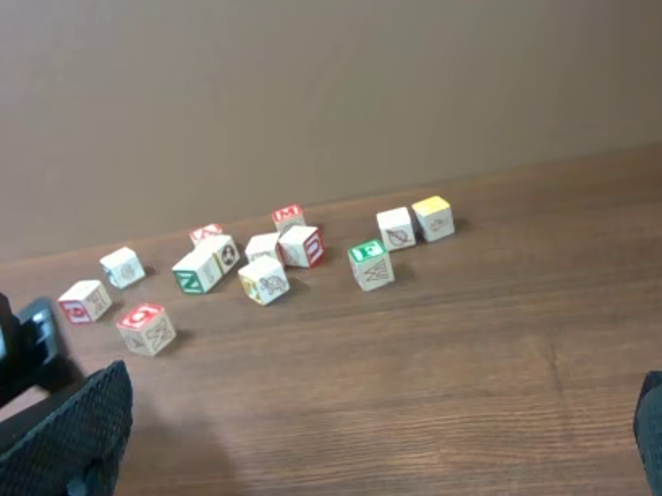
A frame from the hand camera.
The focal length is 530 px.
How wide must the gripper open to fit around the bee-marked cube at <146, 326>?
roughly 4.0 cm
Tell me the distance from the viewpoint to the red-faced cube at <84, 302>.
roughly 50.3 cm
